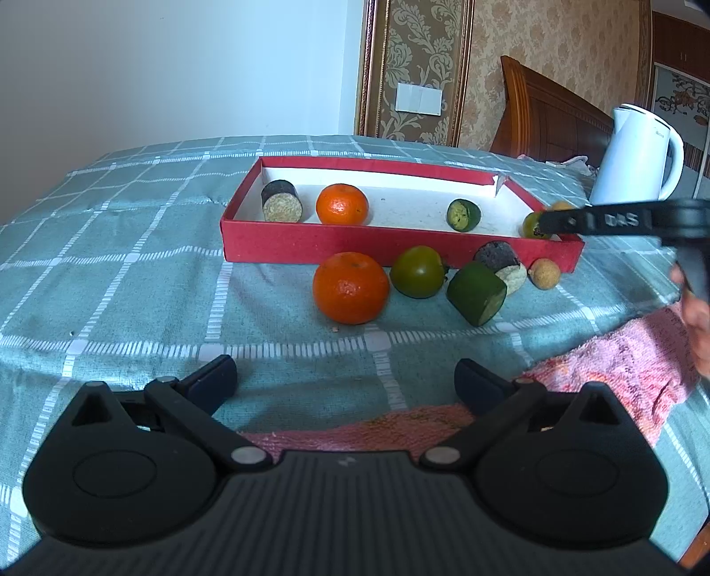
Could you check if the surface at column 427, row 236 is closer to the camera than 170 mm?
No
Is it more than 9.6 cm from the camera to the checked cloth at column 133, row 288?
Yes
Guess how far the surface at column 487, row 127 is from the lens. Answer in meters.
Its depth is about 1.108 m.
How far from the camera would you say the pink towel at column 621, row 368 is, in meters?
0.144 m from the camera.
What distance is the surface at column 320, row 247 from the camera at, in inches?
Roughly 8.9 in from the viewpoint.
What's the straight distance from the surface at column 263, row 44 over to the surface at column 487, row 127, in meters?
It's about 0.876 m.
